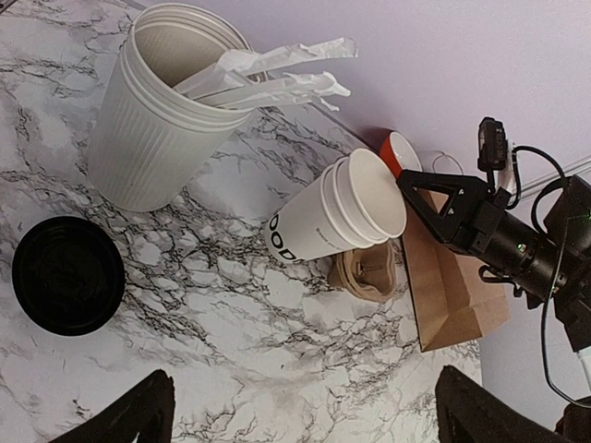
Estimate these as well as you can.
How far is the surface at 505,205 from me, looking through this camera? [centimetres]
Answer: 23.4 centimeters
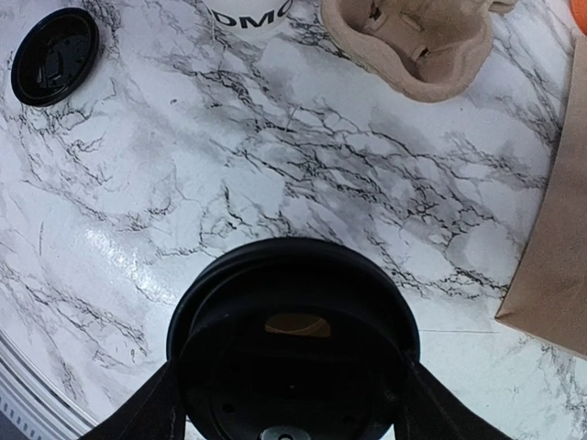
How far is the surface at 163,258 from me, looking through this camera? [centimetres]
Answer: 21.2 centimeters
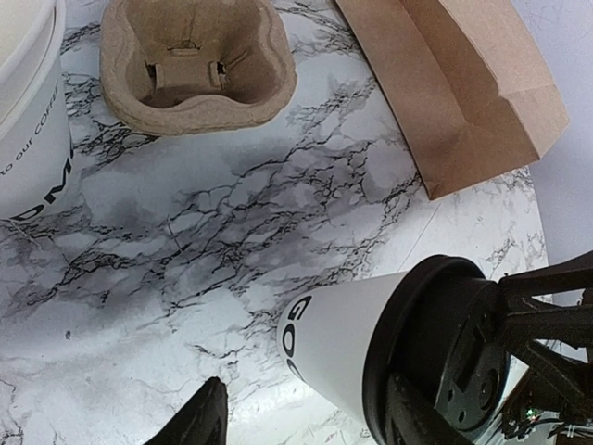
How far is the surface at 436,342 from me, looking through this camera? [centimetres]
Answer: 8.9 centimeters
